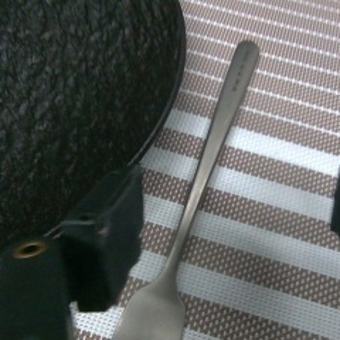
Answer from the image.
<question>By how much does the camera's distance to the point at 327,27 exceed its distance to the fork at 208,155? Tell me briefly.</question>
<answer>About 32 millimetres.</answer>
<question>By how much does the camera's distance to the point at 37,97 exceed its distance to the point at 10,189? Tell me briefly.</question>
<answer>About 20 millimetres.</answer>
<question>Tell me how far into the scene the striped placemat at 303,107 sits, measured from the camera. Tell me briefly.</question>
<answer>About 151 millimetres from the camera.</answer>
